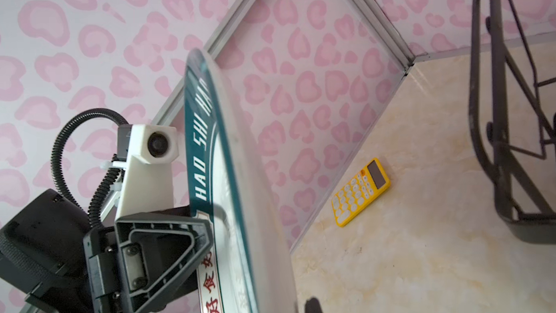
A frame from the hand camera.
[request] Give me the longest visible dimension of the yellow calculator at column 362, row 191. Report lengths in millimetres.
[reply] It measures roughly 137 mm.
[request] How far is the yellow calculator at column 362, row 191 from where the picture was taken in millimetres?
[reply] Around 548 mm.
